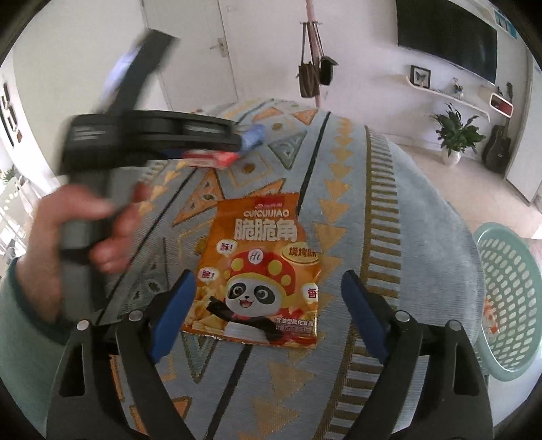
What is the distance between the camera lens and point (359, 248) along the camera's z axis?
5.47 inches

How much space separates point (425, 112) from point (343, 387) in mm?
1954

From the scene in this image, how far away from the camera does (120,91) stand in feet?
0.272

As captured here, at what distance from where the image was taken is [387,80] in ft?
3.744

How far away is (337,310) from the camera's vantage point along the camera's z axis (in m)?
0.114

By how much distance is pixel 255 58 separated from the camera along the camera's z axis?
127.4 centimetres

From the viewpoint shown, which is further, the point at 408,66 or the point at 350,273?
the point at 408,66

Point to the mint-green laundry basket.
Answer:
(508, 305)

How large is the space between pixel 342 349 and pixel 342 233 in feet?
0.277

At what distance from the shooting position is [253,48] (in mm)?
1212

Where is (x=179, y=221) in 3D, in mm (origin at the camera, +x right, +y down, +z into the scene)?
(-86, 1, 183)

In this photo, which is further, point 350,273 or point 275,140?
point 275,140

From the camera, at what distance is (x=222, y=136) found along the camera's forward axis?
0.137 meters

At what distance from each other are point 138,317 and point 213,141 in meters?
0.115

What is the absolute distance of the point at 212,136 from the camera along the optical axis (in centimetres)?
13.2

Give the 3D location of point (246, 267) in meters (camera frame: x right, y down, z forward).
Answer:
(-0.016, 0.033, 0.140)

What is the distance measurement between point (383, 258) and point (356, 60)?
1.649 m

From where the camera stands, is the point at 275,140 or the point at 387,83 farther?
the point at 387,83

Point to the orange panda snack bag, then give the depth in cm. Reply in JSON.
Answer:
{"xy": [264, 267], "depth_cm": 13.8}
